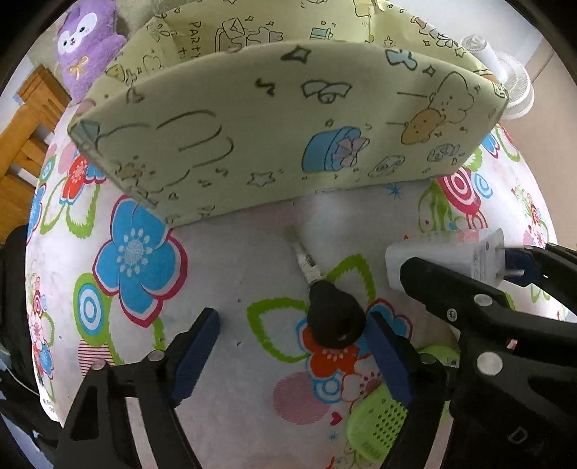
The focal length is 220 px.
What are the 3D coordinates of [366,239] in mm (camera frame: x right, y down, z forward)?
(47, -8, 132)

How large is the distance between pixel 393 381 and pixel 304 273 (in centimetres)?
7.6

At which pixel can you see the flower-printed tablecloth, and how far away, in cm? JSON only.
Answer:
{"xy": [224, 267], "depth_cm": 12.6}

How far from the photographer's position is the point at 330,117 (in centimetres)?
6.6

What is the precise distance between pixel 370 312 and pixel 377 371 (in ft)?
0.137

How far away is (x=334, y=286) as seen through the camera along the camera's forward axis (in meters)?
0.122

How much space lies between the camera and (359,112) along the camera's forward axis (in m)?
0.064

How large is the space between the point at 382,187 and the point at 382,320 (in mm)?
90

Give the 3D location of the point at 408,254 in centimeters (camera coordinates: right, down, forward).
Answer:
(6.0, 0.1, 10.1)

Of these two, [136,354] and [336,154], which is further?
[136,354]

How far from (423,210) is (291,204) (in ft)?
0.315

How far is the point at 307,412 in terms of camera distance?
0.108 m

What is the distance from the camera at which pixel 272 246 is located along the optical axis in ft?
0.425

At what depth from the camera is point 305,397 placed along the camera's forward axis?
110 millimetres

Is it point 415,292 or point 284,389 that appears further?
point 284,389

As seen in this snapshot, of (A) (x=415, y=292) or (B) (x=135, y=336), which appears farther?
(B) (x=135, y=336)

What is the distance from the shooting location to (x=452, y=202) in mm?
141

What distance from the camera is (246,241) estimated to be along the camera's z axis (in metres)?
0.130
